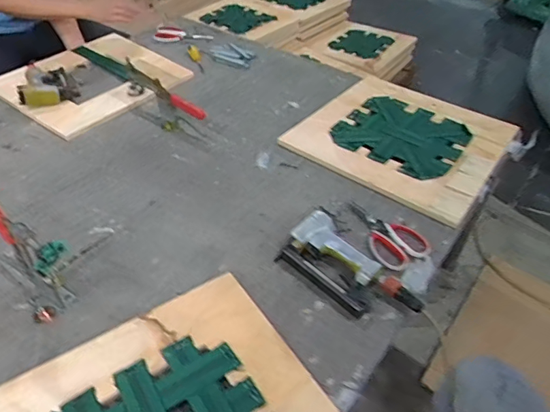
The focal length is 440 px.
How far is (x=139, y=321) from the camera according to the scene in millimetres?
692

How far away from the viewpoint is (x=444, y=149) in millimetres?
1004

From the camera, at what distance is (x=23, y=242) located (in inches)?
23.82

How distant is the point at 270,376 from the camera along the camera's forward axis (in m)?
0.63

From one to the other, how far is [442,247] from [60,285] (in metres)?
0.69

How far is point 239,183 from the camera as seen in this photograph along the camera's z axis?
0.95 meters

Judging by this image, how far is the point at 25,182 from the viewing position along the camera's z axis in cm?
95.6

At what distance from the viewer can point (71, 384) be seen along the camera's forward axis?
24.57 inches

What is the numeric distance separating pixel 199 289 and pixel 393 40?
1785mm

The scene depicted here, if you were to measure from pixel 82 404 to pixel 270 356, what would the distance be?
0.27 metres

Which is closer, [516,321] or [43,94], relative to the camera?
[43,94]

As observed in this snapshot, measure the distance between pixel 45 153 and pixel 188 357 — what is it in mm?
652

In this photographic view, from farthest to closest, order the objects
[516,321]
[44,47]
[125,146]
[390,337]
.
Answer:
[44,47] > [516,321] > [125,146] > [390,337]

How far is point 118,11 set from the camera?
1.42 m

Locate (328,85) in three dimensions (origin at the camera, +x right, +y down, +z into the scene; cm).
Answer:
(15.2, -34.4, 125.8)

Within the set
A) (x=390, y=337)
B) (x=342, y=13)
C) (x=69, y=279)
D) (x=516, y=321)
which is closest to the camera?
(x=390, y=337)

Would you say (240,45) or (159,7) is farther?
(159,7)

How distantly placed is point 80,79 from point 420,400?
1.28m

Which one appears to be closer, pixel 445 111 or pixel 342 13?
pixel 445 111

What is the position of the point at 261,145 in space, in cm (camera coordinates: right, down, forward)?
(-3.3, -14.3, 104.9)

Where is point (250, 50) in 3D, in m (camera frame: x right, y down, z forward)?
(-0.075, -0.483, 1.370)

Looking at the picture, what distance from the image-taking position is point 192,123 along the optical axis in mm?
1088

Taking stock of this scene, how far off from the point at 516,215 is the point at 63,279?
1443mm
